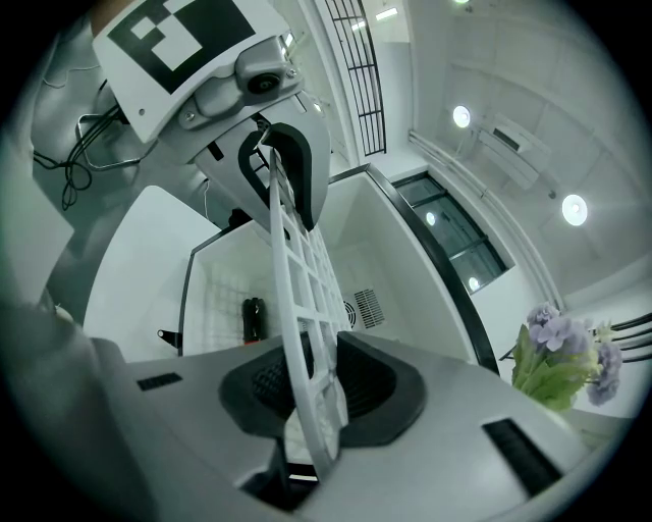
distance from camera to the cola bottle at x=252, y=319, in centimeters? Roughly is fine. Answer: Close to 36 centimeters.
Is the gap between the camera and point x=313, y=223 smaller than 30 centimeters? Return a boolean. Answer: True
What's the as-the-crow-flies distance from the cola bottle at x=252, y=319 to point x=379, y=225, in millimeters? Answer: 372 millimeters
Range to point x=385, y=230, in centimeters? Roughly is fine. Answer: Approximately 24 centimeters.
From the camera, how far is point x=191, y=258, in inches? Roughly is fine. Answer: Depth: 12 inches.
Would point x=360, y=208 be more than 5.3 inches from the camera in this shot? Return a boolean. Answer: True
